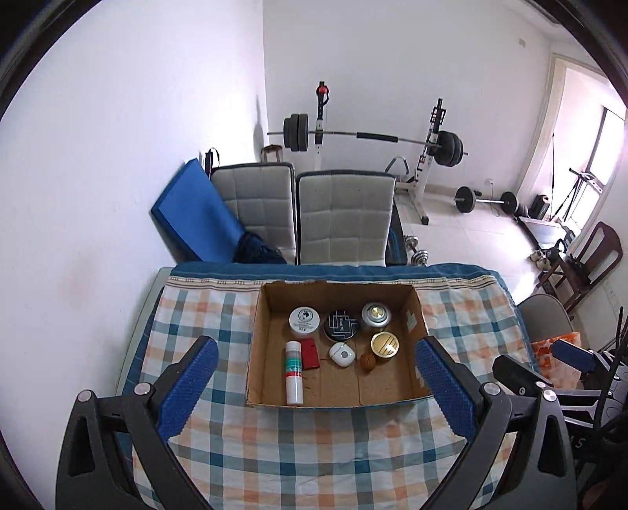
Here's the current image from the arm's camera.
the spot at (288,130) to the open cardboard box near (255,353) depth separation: 113.5 centimetres
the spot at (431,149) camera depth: 170.3 centimetres
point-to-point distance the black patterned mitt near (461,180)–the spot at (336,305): black patterned mitt not found
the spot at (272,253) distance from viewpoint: 108.1 centimetres
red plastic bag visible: no
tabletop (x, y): (145,314)
